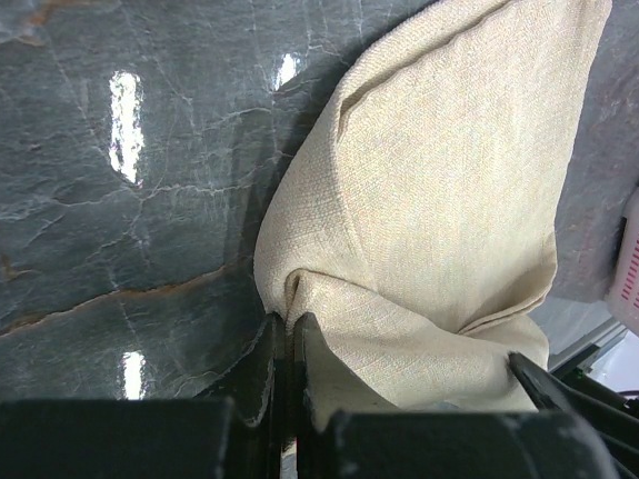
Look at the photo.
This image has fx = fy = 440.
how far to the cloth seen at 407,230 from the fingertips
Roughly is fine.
Roughly 6 cm.
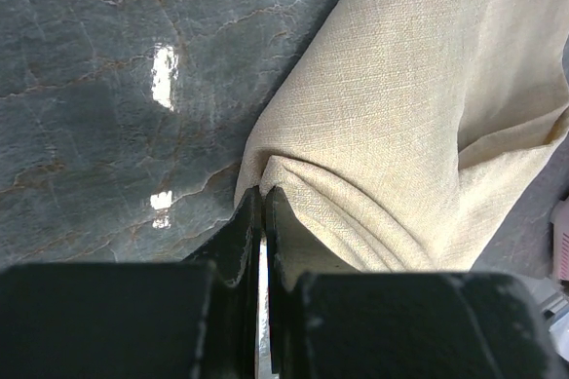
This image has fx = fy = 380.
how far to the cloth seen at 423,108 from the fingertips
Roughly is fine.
Roughly 8 cm.
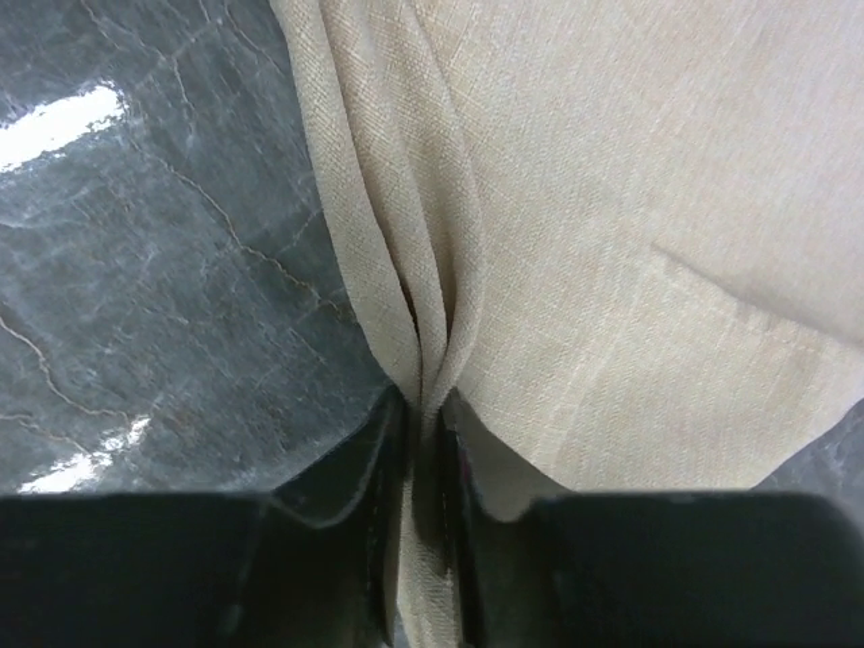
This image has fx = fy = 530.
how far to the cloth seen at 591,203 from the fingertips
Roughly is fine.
Roughly 8 cm.
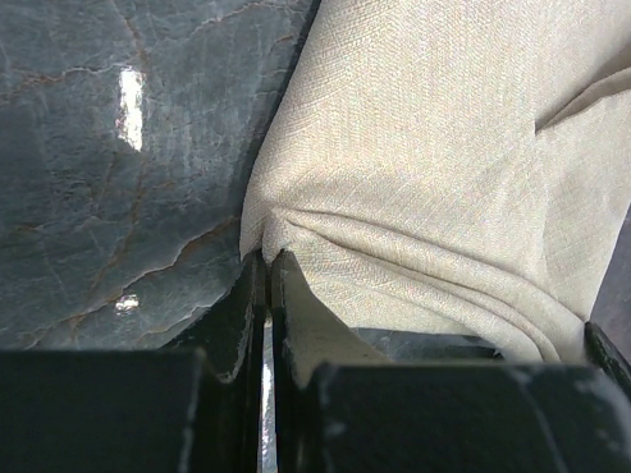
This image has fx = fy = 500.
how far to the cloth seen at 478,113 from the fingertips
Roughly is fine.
Roughly 10 cm.
